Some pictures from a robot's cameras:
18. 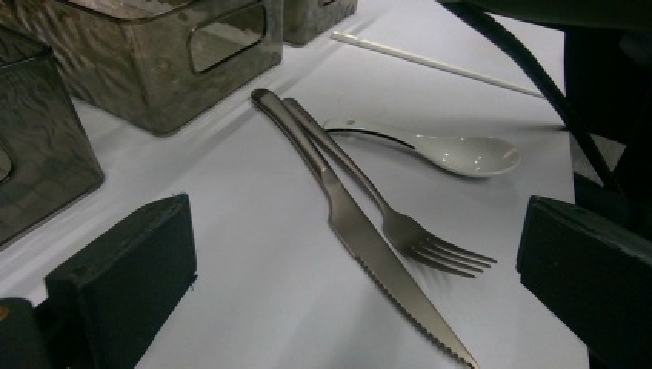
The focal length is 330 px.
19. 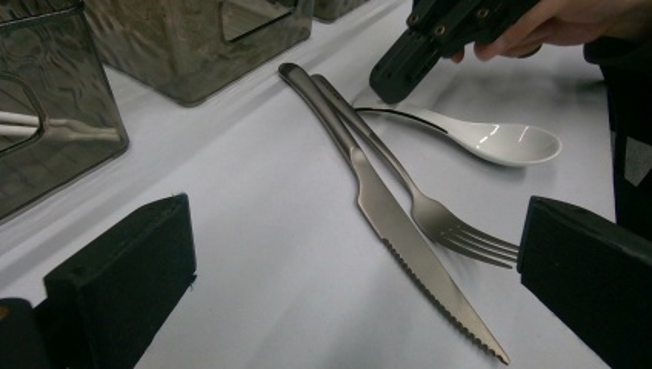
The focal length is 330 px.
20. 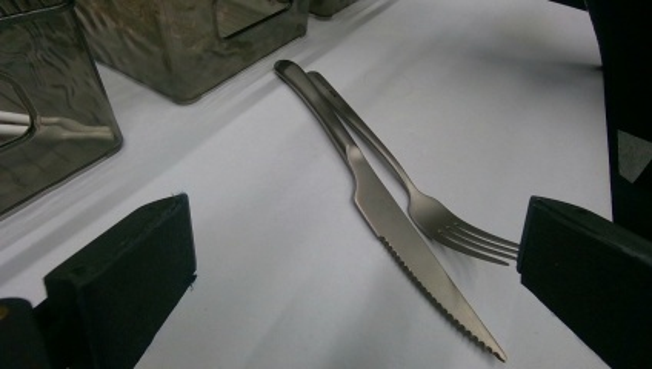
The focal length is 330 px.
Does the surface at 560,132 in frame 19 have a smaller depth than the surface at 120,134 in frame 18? No.
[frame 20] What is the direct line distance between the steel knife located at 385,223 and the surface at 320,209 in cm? 3.4
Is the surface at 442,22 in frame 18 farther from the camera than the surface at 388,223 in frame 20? Yes.
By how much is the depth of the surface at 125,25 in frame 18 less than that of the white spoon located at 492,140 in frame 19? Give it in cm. 4.9
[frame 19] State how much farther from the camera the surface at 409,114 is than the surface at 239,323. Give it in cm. 9.3
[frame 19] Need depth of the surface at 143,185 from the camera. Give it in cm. 17.5
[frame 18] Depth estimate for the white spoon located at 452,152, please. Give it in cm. 23.5
